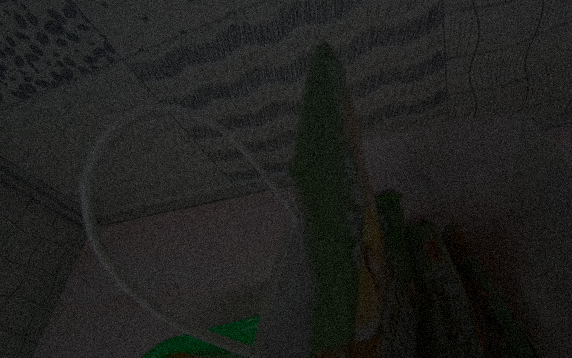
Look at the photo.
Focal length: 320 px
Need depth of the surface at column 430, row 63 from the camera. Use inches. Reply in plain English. Maybe 16.5 in.
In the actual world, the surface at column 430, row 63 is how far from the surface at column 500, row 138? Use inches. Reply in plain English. They're about 11.2 in apart.
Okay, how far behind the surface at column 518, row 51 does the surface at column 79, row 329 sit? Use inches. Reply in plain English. 8.6 in.
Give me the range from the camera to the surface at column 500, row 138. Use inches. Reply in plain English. Close to 6.8 in.
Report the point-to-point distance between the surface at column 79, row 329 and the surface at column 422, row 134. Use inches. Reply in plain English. I'd say 26.7 in.
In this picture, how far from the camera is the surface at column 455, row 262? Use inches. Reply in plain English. Maybe 8.9 in.
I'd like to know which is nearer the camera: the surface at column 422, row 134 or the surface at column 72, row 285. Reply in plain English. I'd say the surface at column 422, row 134.
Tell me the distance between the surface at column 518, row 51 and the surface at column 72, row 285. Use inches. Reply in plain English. roughly 33.7 in
